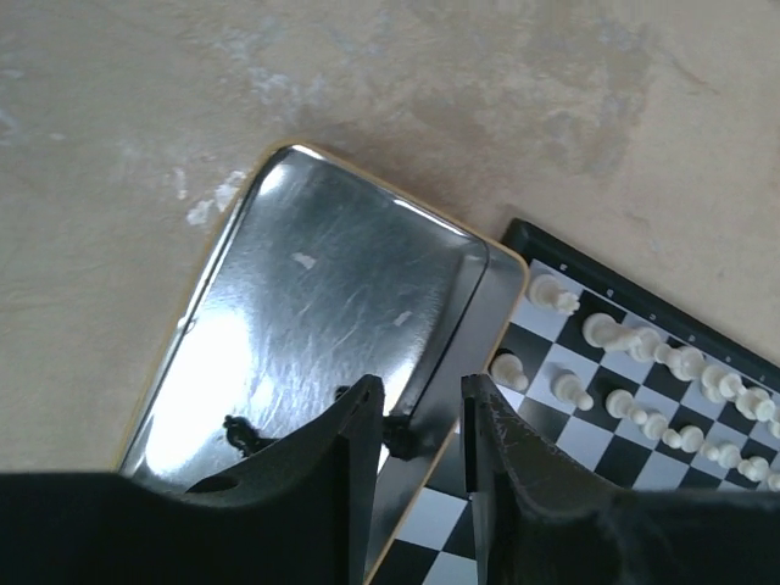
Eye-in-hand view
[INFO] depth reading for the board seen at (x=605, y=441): 29 cm
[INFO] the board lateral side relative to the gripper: right
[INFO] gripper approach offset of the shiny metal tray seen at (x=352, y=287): 9 cm
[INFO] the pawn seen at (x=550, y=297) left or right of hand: right
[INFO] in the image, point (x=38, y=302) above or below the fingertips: above
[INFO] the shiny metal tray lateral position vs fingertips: 4 cm to the left
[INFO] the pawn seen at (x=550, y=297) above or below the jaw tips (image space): above
